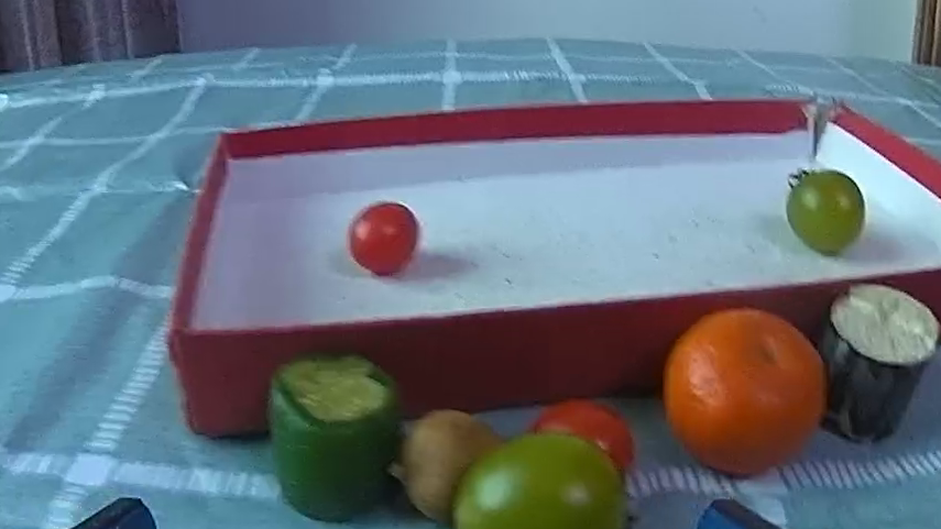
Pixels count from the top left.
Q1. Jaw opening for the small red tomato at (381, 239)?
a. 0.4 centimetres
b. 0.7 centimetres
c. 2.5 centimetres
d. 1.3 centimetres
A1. c

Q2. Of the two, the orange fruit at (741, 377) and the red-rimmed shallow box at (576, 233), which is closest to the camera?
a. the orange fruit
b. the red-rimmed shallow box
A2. a

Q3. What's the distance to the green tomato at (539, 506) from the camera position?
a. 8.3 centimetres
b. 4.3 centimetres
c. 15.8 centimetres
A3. c

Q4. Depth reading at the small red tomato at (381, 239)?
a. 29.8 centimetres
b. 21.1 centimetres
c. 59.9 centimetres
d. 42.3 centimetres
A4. a

